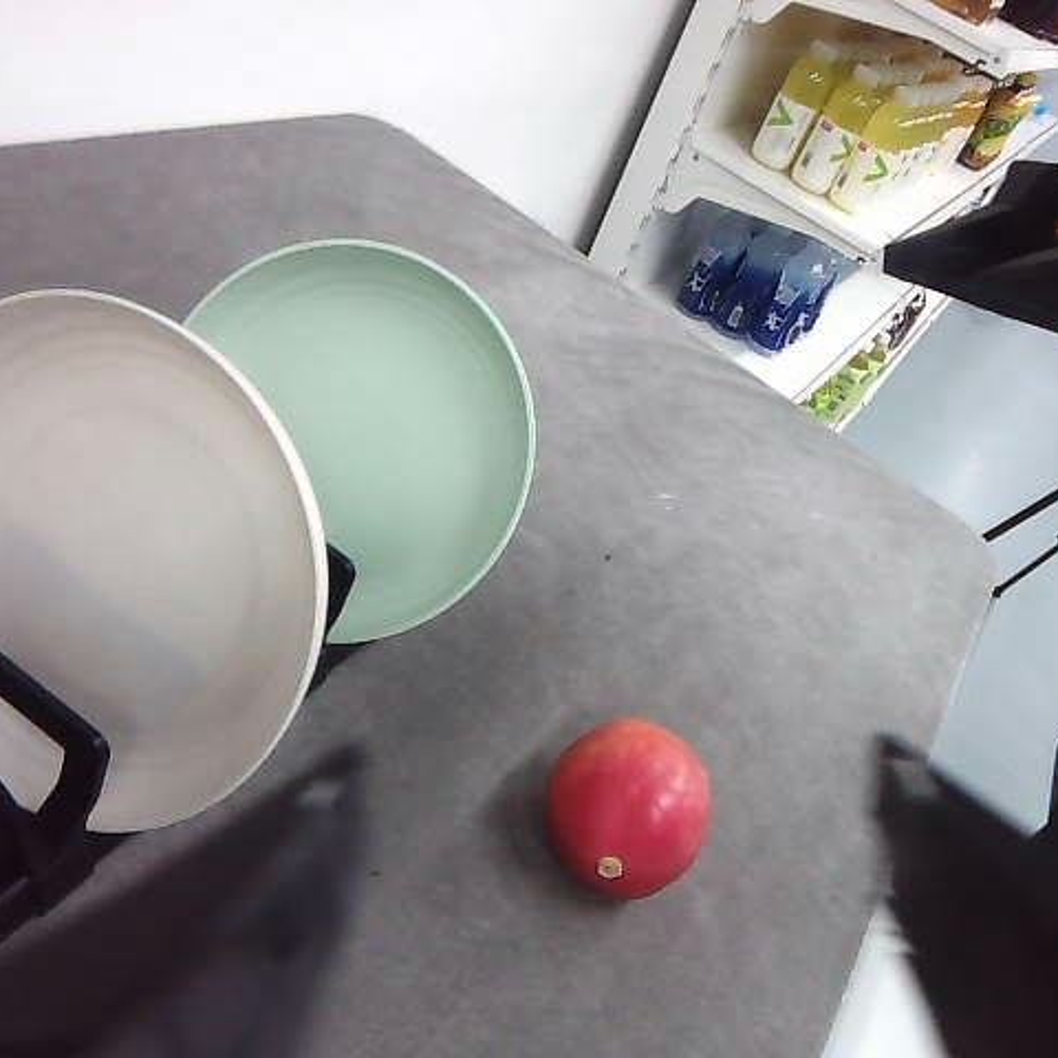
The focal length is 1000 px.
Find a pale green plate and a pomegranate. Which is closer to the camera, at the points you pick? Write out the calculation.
Pale green plate: pixel (391, 375), depth ≈ 52.6 cm
Pomegranate: pixel (627, 794), depth ≈ 45.8 cm
Comparison: 45.8 < 52.6
Closer: pomegranate
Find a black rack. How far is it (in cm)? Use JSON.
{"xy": [38, 854], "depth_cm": 37.6}
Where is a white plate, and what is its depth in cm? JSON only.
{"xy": [106, 505], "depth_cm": 39.9}
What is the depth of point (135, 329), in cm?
36.7
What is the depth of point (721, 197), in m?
1.65
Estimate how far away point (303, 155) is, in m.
0.94
